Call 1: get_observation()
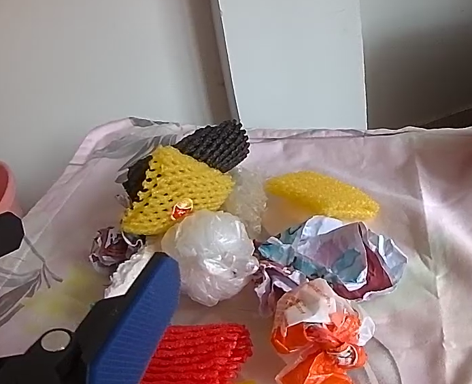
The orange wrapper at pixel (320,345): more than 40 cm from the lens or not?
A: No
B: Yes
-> A: No
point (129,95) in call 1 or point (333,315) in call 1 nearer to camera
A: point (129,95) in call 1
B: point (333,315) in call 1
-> B: point (333,315) in call 1
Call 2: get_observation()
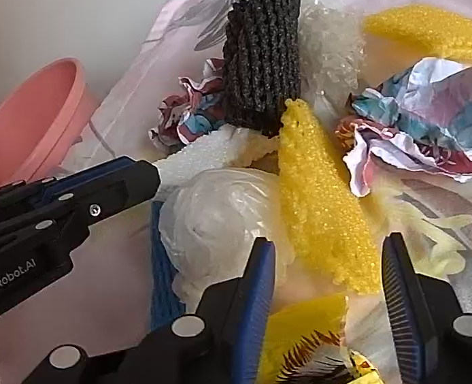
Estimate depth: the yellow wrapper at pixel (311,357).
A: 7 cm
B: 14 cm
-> B: 14 cm
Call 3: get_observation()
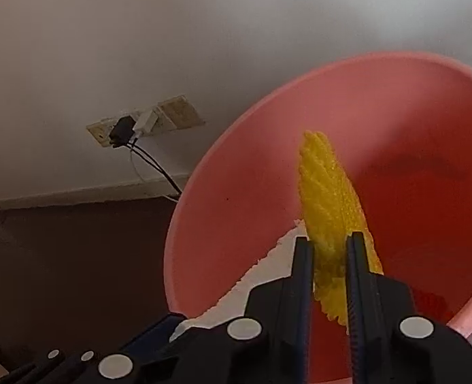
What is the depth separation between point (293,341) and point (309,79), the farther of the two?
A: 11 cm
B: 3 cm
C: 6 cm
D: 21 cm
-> D: 21 cm
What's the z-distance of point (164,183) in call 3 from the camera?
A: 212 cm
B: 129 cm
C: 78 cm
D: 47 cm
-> B: 129 cm
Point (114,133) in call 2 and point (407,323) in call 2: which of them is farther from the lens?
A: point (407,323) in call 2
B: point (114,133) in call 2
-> B: point (114,133) in call 2
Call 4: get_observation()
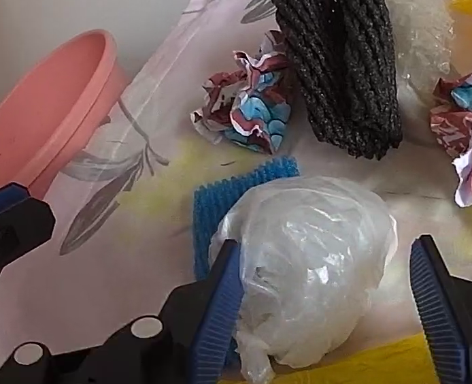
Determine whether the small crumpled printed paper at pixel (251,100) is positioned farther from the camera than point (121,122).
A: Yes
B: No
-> B: No
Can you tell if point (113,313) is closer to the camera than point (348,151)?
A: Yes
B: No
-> B: No
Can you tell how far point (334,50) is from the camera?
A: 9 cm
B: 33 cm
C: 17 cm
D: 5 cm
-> C: 17 cm
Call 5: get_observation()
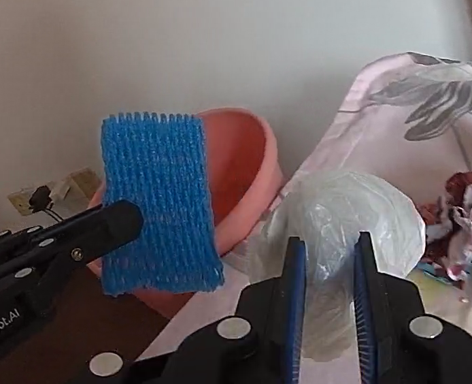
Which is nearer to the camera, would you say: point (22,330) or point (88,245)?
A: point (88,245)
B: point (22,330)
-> B: point (22,330)
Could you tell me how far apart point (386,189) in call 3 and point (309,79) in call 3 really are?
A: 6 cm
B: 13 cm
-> B: 13 cm
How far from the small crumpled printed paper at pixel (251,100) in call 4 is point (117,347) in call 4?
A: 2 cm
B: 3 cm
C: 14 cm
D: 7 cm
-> C: 14 cm
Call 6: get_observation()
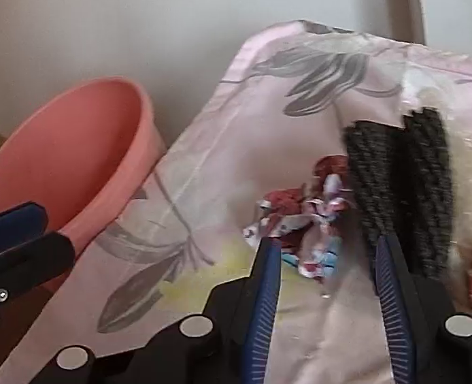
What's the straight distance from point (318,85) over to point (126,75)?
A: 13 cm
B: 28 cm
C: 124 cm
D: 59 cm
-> D: 59 cm
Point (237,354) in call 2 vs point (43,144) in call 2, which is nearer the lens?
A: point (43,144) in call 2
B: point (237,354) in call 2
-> B: point (237,354) in call 2
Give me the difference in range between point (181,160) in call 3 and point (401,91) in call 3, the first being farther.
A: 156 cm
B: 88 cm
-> B: 88 cm
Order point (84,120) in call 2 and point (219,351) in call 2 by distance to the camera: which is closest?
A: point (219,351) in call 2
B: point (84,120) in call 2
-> A: point (219,351) in call 2
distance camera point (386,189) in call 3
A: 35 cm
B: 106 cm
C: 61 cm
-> A: 35 cm
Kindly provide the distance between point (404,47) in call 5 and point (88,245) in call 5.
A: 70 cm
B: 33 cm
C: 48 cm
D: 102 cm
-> A: 70 cm
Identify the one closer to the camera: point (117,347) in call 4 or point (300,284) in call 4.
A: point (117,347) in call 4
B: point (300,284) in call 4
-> A: point (117,347) in call 4
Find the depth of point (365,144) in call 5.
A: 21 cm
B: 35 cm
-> B: 35 cm
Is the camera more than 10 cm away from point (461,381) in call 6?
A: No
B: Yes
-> A: No
